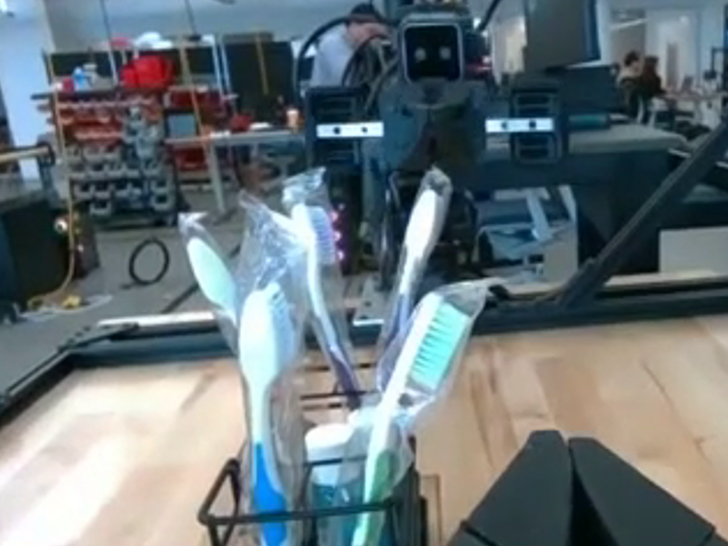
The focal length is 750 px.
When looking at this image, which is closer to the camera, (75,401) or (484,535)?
(484,535)

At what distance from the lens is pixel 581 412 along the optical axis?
20.94 inches

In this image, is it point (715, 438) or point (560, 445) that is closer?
point (560, 445)

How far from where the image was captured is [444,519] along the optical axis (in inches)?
16.58

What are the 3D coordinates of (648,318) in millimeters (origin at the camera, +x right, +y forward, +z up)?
(284, 714, -44)

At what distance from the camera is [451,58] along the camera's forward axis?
0.558m

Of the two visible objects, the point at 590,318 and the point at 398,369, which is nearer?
the point at 398,369

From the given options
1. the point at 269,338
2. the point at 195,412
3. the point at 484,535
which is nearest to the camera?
the point at 484,535

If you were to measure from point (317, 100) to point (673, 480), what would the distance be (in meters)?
0.362

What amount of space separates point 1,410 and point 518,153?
45.8cm

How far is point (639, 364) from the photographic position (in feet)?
1.991

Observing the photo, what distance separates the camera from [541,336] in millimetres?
696

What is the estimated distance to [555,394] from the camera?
569 millimetres

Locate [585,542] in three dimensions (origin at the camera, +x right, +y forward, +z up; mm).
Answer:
(25, 80, -30)

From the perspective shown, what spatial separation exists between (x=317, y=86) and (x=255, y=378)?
0.358 m

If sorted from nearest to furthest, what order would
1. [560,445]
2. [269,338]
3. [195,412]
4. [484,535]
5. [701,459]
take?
[484,535], [560,445], [269,338], [701,459], [195,412]

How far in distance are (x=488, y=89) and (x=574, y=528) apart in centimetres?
51.7

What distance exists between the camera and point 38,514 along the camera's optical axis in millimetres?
489

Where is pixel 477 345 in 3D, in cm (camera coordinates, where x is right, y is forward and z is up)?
(10.7, 69.3, -6.8)

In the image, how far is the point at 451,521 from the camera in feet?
1.378

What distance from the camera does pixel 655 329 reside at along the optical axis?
2.245ft

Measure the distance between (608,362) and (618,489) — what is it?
573 millimetres
